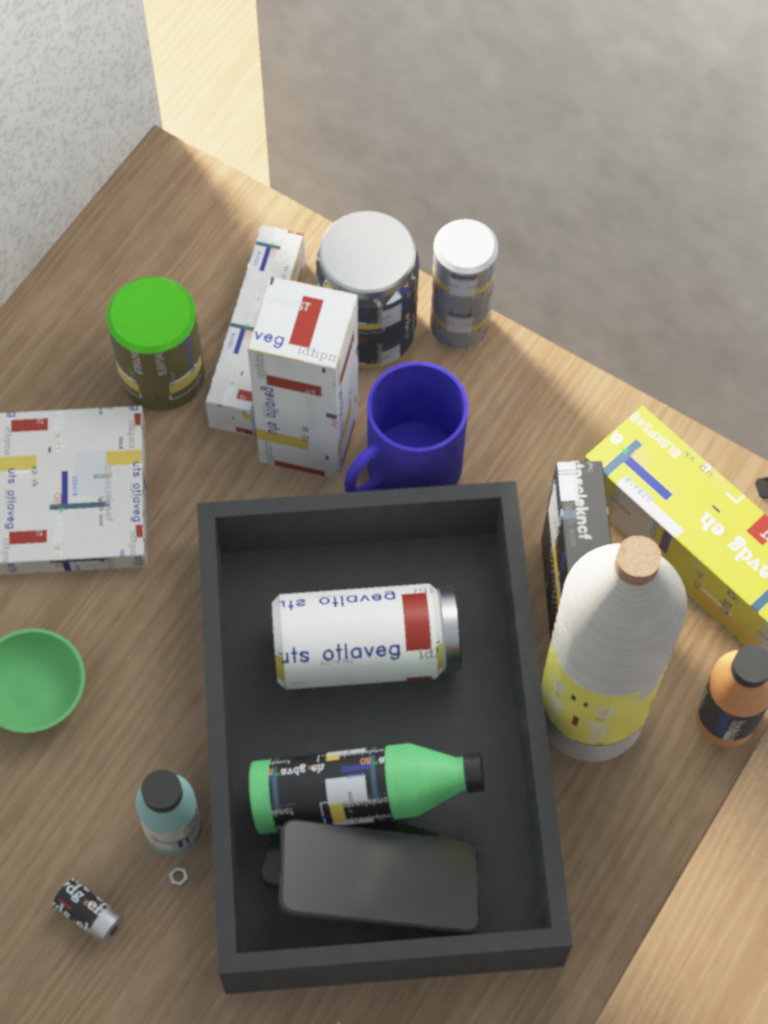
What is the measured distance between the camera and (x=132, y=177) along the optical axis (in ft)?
5.95

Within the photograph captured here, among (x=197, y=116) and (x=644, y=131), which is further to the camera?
(x=197, y=116)

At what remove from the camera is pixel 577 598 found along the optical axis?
1.37 meters

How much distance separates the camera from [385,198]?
83.13 inches

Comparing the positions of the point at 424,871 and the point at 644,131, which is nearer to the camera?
the point at 424,871

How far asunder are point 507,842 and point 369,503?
0.29 m

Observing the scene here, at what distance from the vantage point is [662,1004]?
2.38 meters

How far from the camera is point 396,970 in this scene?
147.4 cm

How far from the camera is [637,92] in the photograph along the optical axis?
171.8 cm

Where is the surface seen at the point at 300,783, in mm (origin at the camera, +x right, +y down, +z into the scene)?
(-64, 207, 1499)

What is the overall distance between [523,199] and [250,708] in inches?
25.36

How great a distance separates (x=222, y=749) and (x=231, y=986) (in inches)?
6.97

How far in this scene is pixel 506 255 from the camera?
2064 millimetres

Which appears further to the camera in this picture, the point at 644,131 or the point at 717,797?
the point at 644,131

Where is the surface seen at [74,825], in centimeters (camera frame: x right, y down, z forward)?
(-24.5, 24.8, 155.6)

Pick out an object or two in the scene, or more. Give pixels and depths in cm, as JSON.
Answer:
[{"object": "bottle", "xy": [734, 697], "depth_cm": 150.6}, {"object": "can", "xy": [463, 284], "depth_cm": 163.7}]

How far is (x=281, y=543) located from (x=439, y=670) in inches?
7.17

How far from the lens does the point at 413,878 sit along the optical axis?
1502 millimetres
